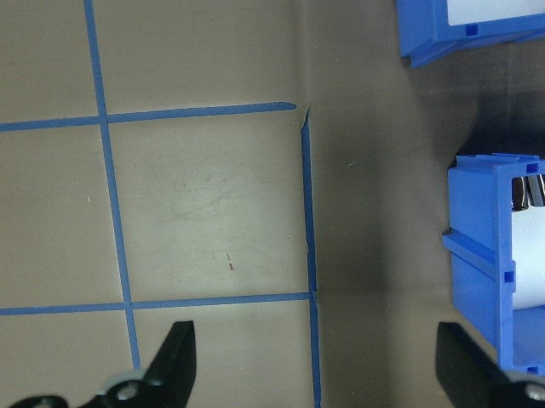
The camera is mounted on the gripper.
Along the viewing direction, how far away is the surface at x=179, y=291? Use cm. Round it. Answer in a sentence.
The distance between the camera and the surface at x=179, y=291 comes out to 51 cm.
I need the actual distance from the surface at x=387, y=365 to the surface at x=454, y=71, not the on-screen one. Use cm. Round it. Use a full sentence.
The vector from the surface at x=387, y=365 to the surface at x=454, y=71 has a length of 38 cm.
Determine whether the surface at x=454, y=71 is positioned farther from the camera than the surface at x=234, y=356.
no
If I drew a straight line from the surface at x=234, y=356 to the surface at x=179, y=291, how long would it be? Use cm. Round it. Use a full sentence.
The Euclidean distance from the surface at x=234, y=356 to the surface at x=179, y=291 measures 11 cm.
